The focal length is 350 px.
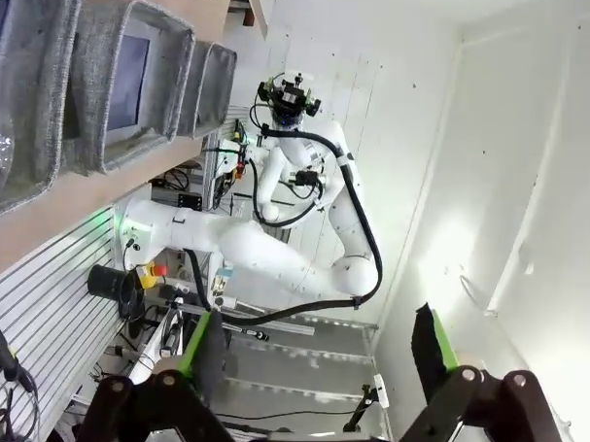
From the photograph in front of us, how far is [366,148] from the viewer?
3549 mm

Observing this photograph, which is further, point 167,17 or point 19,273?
point 19,273

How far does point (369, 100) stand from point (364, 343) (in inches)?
110.58

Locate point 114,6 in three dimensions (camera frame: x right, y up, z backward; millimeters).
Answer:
(-200, 238, -302)

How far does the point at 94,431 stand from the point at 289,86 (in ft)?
2.646

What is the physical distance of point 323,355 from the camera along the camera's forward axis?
3.776m

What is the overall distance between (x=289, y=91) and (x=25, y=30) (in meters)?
0.613

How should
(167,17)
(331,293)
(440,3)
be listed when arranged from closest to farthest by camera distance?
(167,17)
(331,293)
(440,3)

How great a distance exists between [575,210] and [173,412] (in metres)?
2.030

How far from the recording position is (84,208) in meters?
0.476

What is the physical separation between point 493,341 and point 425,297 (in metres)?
1.257

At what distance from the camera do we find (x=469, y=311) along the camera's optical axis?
234.1 cm

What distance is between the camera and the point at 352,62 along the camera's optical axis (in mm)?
3268

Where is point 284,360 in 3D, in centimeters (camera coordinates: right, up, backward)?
(-11.8, -151.0, -360.6)

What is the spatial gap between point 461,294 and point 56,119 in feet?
9.255

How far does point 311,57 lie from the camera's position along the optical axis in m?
3.273

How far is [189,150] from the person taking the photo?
95.3 cm

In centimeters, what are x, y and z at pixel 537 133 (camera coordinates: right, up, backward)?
(154.7, 56.5, -183.8)

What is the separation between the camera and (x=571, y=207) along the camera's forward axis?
4.839 feet

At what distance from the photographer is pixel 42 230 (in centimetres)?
37.5

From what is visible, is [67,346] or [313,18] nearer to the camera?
[67,346]

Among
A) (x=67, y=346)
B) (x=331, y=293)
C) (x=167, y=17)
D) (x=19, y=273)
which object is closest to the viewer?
(x=167, y=17)

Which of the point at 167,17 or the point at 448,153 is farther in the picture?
the point at 448,153
